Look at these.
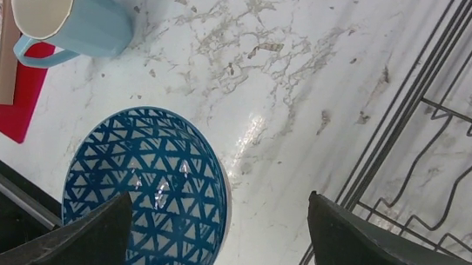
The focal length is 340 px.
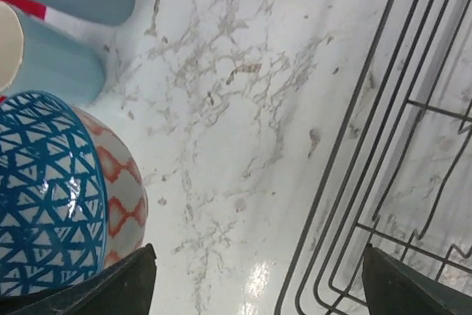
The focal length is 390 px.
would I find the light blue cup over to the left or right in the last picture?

left

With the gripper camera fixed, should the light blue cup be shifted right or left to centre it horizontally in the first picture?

right

